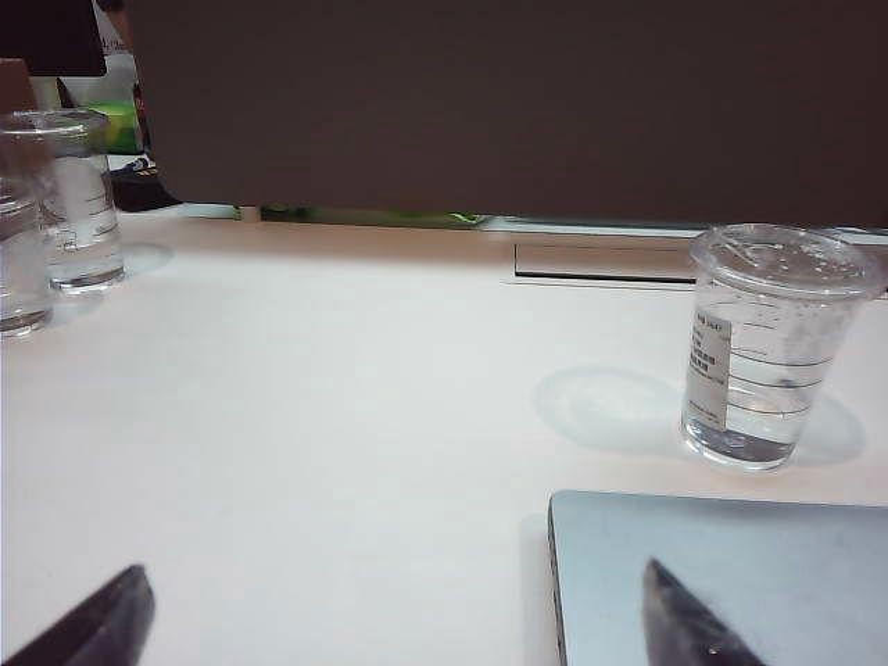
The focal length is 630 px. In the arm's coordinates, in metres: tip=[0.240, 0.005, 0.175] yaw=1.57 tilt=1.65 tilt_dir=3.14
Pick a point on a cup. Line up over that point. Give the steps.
Cup: pixel (781, 290)
Going straight down, the gripper lands: below the picture
Gap right in the picture ≈ 0.165 m
Gap up in the picture ≈ 0.216 m
Picture right, in the arm's axes = (cos(yaw), sin(yaw)) = (cos(1.57), sin(1.57)) = (0.001, 1.000)
Picture up, in the arm's axes = (-sin(yaw), cos(yaw)) = (-1.000, 0.001)
Move = gap right * picture right + gap up * picture up = 0.165 * (0.001, 1.000) + 0.216 * (-1.000, 0.001) = (-0.216, 0.165) m
Target = tip + move = (0.240, 0.005) + (-0.216, 0.165) = (0.024, 0.170) m
Length of the move = sqrt((-0.216)^2 + 0.165^2) = 0.272 m
Lined up before moving (within 0.02 m)? 0.272 >= 0.02, so no
